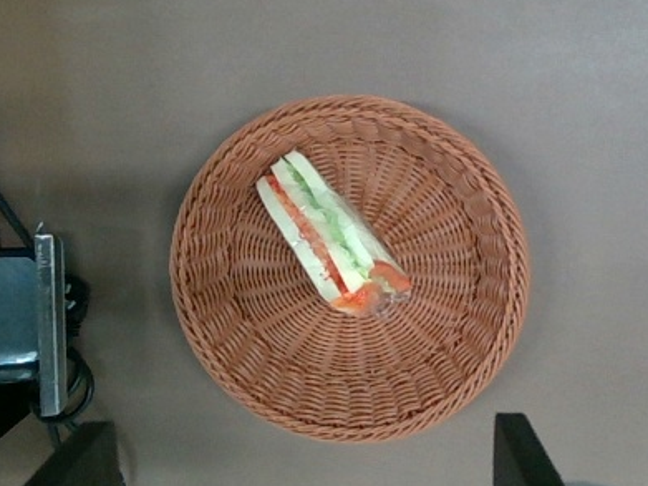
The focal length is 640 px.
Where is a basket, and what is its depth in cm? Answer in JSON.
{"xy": [330, 375], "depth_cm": 58.4}
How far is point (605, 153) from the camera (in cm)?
55.4
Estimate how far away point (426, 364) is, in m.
0.576
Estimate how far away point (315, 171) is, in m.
0.513
